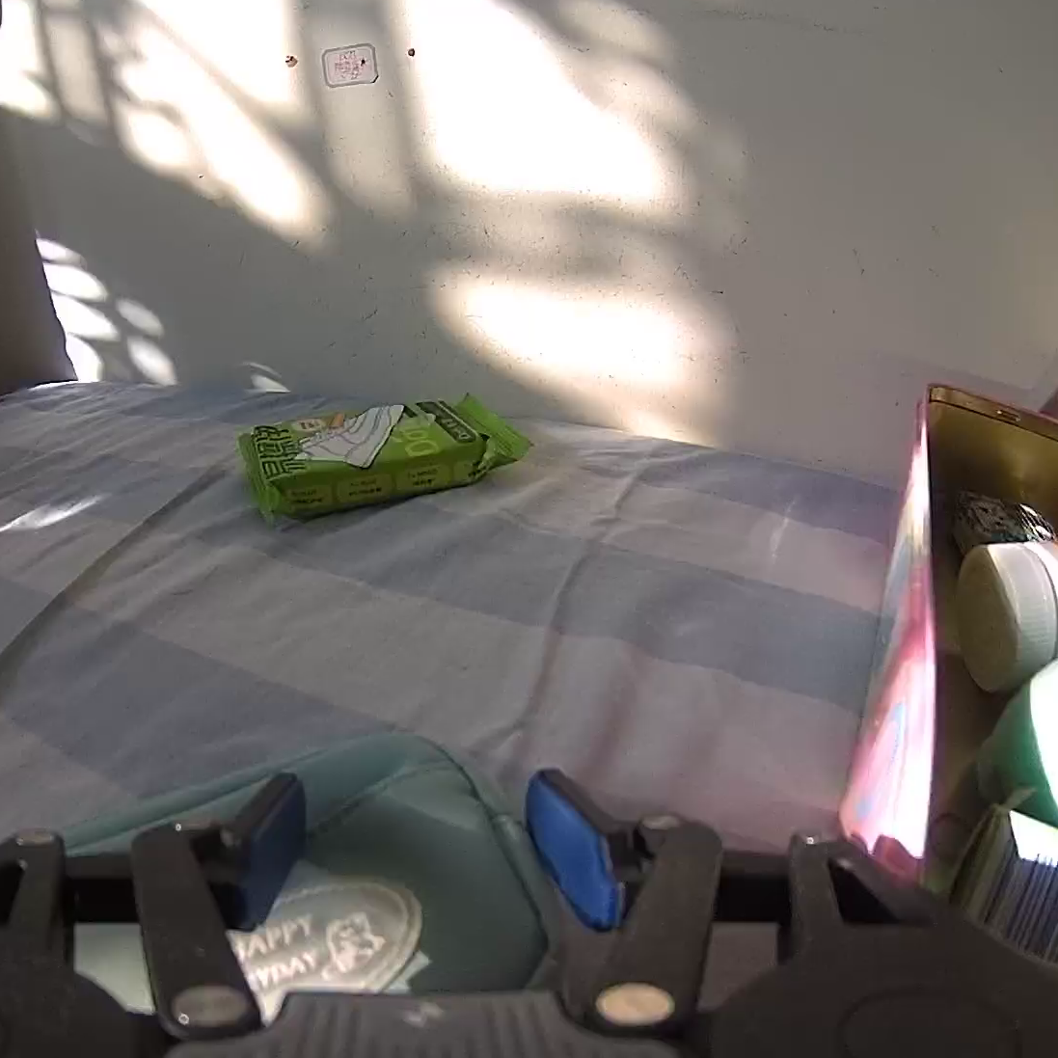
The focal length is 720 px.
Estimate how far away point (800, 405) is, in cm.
33.1
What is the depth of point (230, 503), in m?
0.346
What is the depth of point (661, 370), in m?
0.358
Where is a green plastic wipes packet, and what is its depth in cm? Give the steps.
Position in the image: (316, 465)
Edge pixels: (248, 477), (517, 432)
Size in pixels = √((517 - 248)² + (477 - 432)²) = 273 px
Actual size ≈ 13.3 cm
Depth = focal length · actual size / size in pixels = 720 · 13.3 / 273 = 35.1 cm
